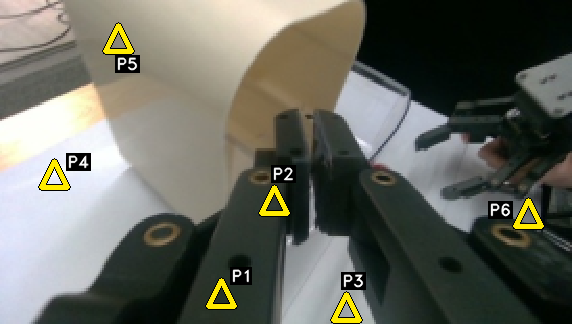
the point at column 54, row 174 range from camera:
0.30 m
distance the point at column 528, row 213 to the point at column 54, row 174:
0.55 m
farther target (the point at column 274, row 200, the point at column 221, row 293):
the point at column 274, row 200
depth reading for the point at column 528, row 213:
0.37 m
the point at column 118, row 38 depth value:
0.17 m
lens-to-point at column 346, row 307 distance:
0.26 m
